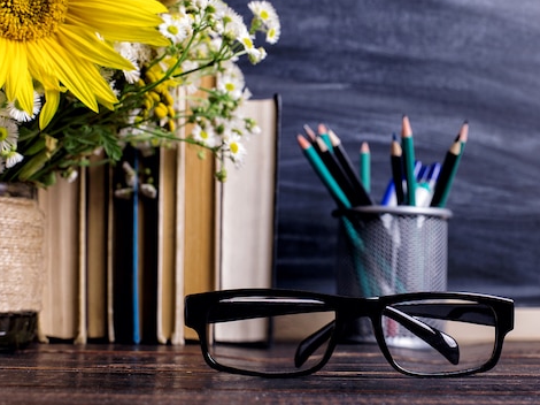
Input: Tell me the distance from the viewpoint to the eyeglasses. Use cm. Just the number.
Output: 58.7
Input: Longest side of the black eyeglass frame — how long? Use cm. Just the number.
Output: 15.4
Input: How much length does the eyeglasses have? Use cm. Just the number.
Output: 15.9
